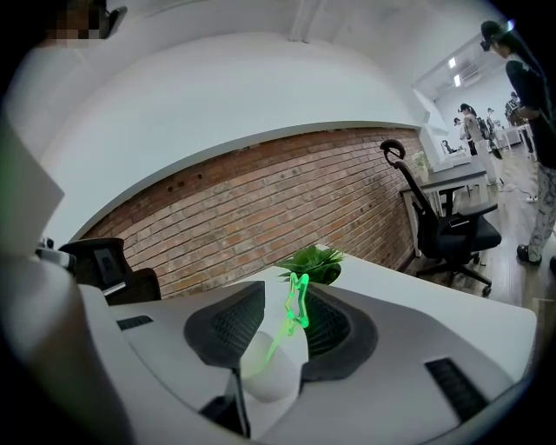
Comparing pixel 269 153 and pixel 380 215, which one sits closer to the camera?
pixel 269 153

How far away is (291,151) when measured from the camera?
80.8 cm

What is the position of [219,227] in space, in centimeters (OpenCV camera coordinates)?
(-33.3, 4.2, 68.5)

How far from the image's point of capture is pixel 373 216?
92.2 cm

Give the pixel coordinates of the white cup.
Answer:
(270, 378)

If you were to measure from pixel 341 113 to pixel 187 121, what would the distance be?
103.3 cm

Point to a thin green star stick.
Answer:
[300, 305]

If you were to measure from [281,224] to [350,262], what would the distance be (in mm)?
436

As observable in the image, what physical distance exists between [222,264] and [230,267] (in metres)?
0.046

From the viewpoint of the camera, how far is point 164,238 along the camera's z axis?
60.9 cm

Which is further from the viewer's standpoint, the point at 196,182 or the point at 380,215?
the point at 380,215

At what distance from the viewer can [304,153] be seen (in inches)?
32.57

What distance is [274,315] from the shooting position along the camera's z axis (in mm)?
321

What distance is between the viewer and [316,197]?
0.821 meters

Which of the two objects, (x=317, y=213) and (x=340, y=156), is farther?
(x=340, y=156)

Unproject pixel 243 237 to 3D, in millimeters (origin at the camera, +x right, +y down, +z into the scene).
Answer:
(-200, 100, 709)

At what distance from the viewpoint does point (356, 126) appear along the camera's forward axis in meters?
0.890

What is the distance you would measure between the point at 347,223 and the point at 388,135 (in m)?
1.260

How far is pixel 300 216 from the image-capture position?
31.01 inches
